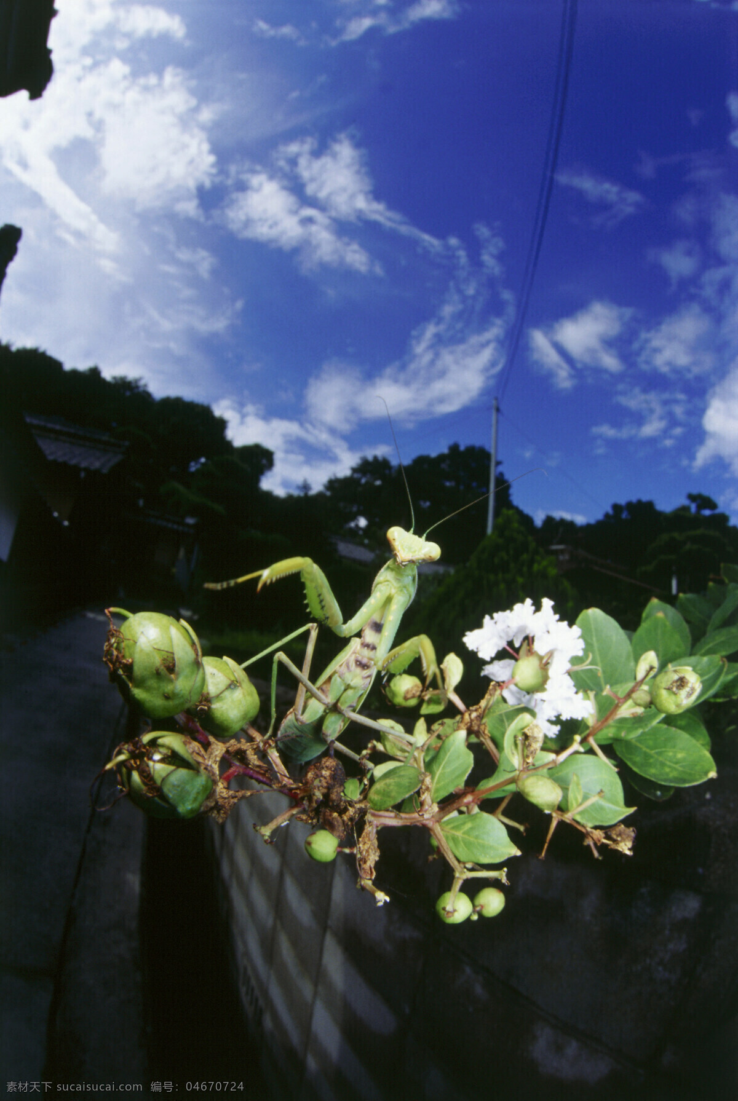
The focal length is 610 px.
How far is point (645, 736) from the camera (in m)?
0.126
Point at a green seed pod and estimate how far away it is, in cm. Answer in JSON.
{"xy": [155, 663], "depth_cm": 8.3}
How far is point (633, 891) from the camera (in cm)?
16.6
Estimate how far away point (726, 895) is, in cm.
15.4
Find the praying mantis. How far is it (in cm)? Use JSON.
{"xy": [359, 650], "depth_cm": 11.1}
